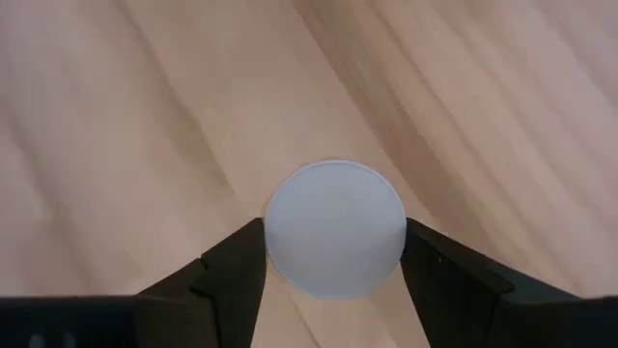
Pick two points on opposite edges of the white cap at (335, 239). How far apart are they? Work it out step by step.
True size ~ 4.5 cm
Opposite edges: (335, 160), (335, 298)
Apparent size = 298 - 160 = 138 px
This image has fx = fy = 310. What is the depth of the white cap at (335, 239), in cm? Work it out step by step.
Depth = focal length * true size / apparent size = 310 * 4.5 / 138 = 10.1 cm
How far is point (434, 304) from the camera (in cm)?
8.2
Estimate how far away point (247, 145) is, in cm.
23.6
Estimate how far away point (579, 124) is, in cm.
21.2
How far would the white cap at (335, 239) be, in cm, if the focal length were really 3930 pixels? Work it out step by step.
Depth = focal length * true size / apparent size = 3930 * 4.5 / 138 = 128.2 cm
